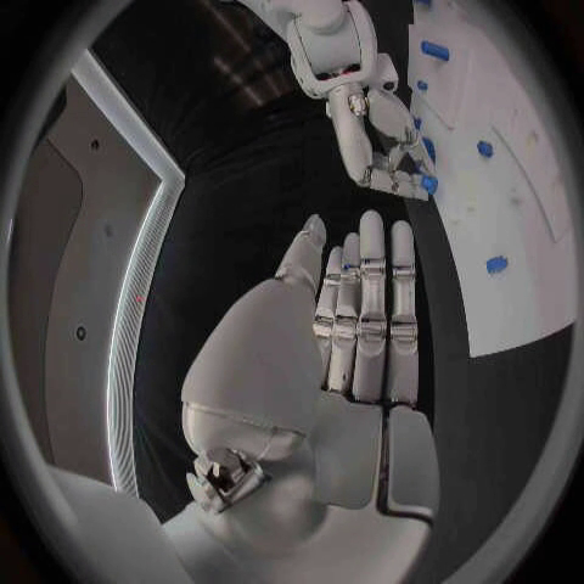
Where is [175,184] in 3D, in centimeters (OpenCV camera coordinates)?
(-136.5, -98.9, 150.0)

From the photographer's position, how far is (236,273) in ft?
3.05

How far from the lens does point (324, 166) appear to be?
990 mm

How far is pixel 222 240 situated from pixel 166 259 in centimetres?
66.8

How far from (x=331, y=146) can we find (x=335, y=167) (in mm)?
219

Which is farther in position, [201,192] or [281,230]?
[201,192]

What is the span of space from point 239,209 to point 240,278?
454mm

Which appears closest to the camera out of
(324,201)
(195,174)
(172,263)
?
(324,201)

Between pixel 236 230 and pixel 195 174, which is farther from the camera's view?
pixel 195 174

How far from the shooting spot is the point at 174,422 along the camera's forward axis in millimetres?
756

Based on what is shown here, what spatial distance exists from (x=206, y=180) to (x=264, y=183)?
0.81 metres

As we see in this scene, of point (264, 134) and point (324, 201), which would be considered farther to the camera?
point (264, 134)

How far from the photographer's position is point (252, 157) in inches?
50.55

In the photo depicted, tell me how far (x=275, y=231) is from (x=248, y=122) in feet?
4.15

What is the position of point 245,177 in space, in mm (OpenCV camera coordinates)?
(-400, -747, 1217)

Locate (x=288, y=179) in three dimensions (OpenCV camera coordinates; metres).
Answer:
(-0.035, -0.605, 1.040)

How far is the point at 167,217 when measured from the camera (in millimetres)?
1364

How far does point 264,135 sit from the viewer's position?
1368mm

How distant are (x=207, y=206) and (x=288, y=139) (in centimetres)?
83.7

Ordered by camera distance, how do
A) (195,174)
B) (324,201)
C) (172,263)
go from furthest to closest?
(195,174), (172,263), (324,201)

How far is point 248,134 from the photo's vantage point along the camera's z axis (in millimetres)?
1416

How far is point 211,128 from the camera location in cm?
137.8

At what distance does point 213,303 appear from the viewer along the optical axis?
0.92m
